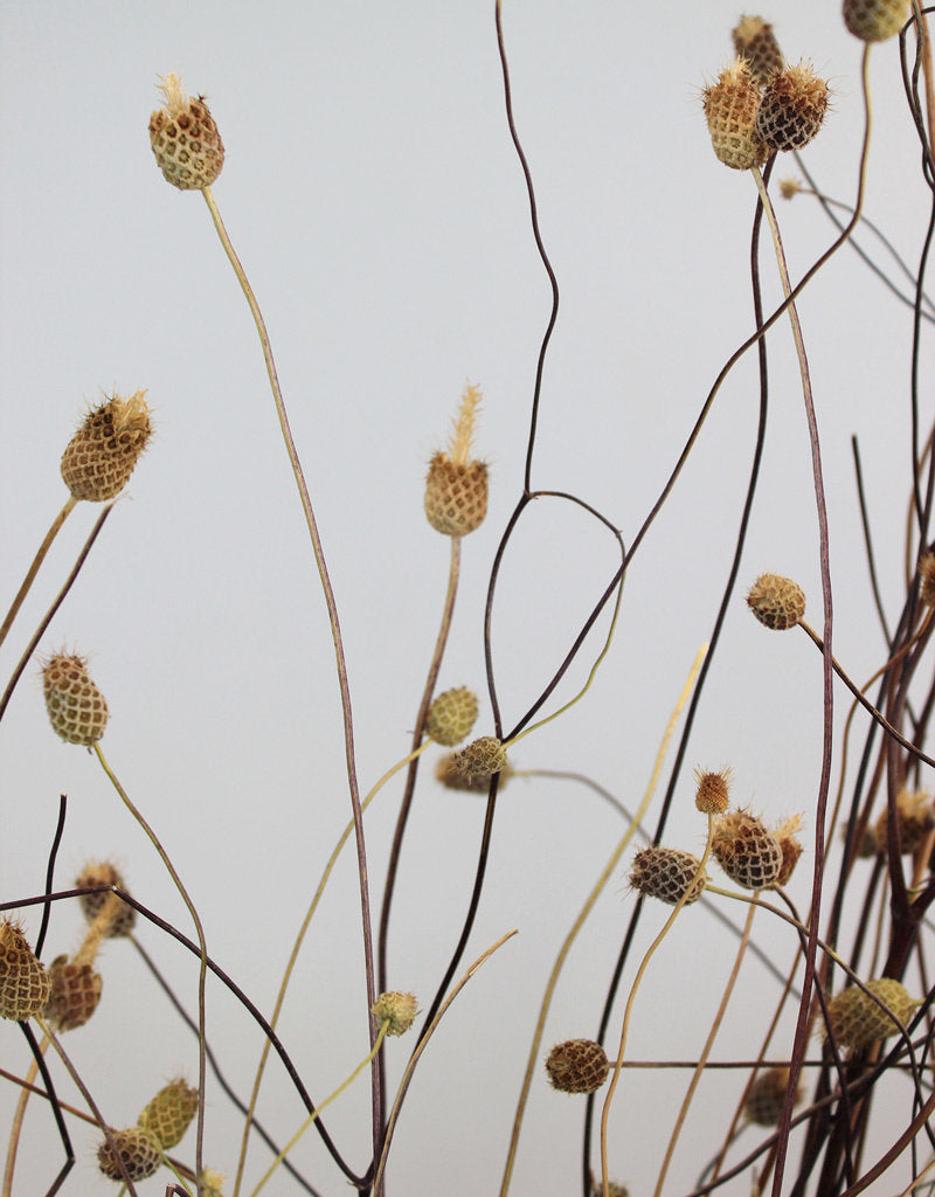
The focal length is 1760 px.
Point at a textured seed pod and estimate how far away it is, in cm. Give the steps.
Location: (185, 139)
Opposite edges: (167, 75), (199, 189)
Span in pixels = sqrt((199 - 167)^2 + (189 - 75)^2) = 118 px
Real span ≈ 1.6 cm
Distance from the camera = focal length * real span / span in pixels = 1760 * 1.6 / 118 = 23.9 cm
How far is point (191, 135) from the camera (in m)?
0.24
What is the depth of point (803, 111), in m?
0.23
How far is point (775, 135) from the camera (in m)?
0.23
